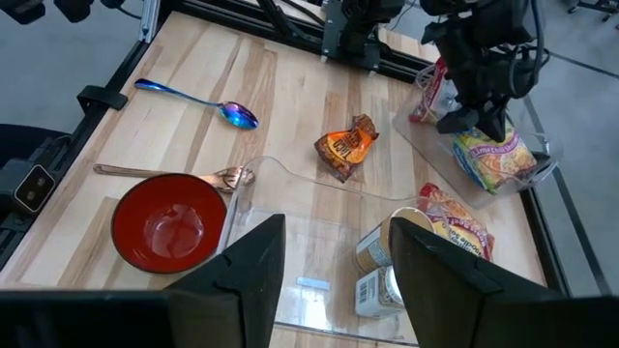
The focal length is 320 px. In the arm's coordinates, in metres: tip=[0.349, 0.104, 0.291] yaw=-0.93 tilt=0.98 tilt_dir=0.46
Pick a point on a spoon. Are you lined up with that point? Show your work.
Spoon: at (239, 116)
Going straight down, the gripper lands at: (247, 339)
Offset right in the image ~ -0.053 m
Offset up in the image ~ 0.307 m
Image right, in the arm's axes = (cos(yaw), sin(yaw)) = (cos(-0.93), sin(-0.93)) = (0.598, -0.802)
Image up, in the arm's axes = (-sin(yaw), cos(yaw)) = (0.802, 0.598)
Move = offset right * image right + offset up * image up = -0.053 * (0.598, -0.802) + 0.307 * (0.802, 0.598) = (0.215, 0.226) m
Target = tip + move = (0.349, 0.104) + (0.215, 0.226) = (0.564, 0.330) m
Length of the move = sqrt(0.215**2 + 0.226**2) = 0.312 m
Lined up (within 0.02 m)? 0.312 >= 0.02, so no
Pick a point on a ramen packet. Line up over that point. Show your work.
Ramen packet: at (342, 146)
Going straight down, the gripper lands at: (247, 339)
Offset right in the image ~ 0.117 m
Offset up in the image ~ 0.282 m
Image right, in the arm's axes = (cos(yaw), sin(yaw)) = (cos(-0.93), sin(-0.93)) = (0.598, -0.802)
Image up, in the arm's axes = (-sin(yaw), cos(yaw)) = (0.802, 0.598)
Move = offset right * image right + offset up * image up = 0.117 * (0.598, -0.802) + 0.282 * (0.802, 0.598) = (0.296, 0.075) m
Target = tip + move = (0.349, 0.104) + (0.296, 0.075) = (0.645, 0.179) m
Length of the move = sqrt(0.296**2 + 0.075**2) = 0.305 m
Lined up before the move (within 0.02 m)? 0.305 >= 0.02, so no
